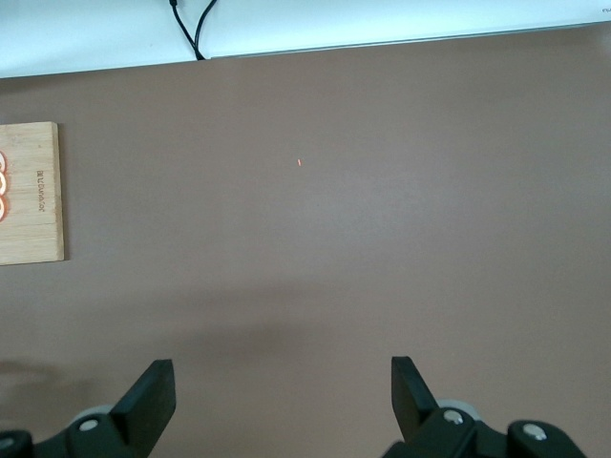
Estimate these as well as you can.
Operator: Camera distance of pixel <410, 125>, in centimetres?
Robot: 63.3 centimetres
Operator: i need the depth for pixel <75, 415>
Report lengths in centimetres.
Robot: 61.8 centimetres
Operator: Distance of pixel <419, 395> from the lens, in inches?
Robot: 4.6 inches
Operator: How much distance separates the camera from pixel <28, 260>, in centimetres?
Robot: 61.9 centimetres
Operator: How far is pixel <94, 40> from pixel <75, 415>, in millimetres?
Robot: 649 millimetres
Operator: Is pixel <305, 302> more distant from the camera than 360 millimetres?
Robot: Yes
